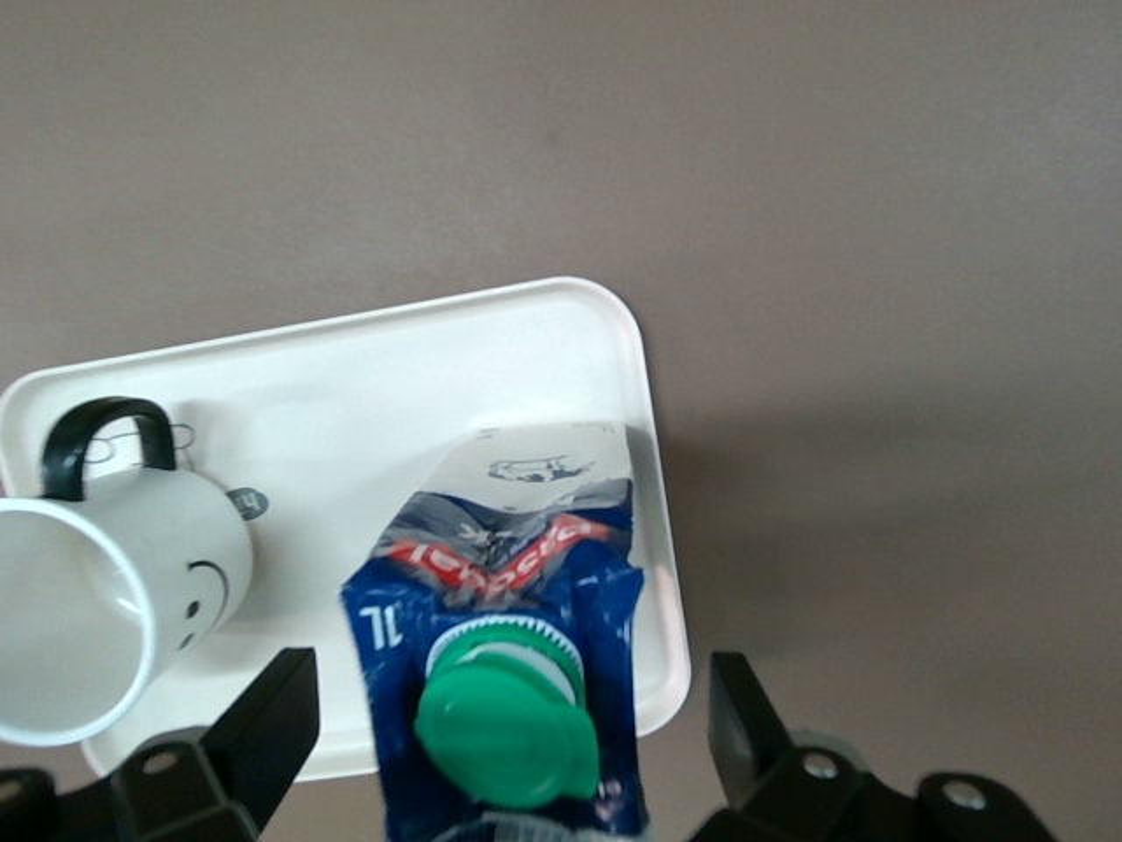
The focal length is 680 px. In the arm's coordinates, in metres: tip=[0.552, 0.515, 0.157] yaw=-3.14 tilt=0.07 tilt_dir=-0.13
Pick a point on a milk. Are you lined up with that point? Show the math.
Milk: pixel (509, 685)
Going straight down, the gripper lands at: (520, 670)
Error right in the image ≈ 0.003 m
Error up in the image ≈ 0.018 m, ignoring height (the point only appears below the landing spot because of the viewpoint)
Image right, in the arm's axes = (cos(yaw), sin(yaw)) = (cos(-3.14), sin(-3.14)) = (-1.000, -0.002)
Image up, in the arm's axes = (-sin(yaw), cos(yaw)) = (0.002, -1.000)
Move = error right * image right + error up * image up = 0.003 * (-1.000, -0.002) + 0.018 * (0.002, -1.000) = (-0.003, -0.018) m
Target = tip + move = (0.552, 0.515) + (-0.003, -0.018) = (0.549, 0.497) m
Distance to move = sqrt((-0.003)^2 + (-0.018)^2) = 0.018 m
Lined up (within 0.02 m)? 0.018 < 0.02, so yes
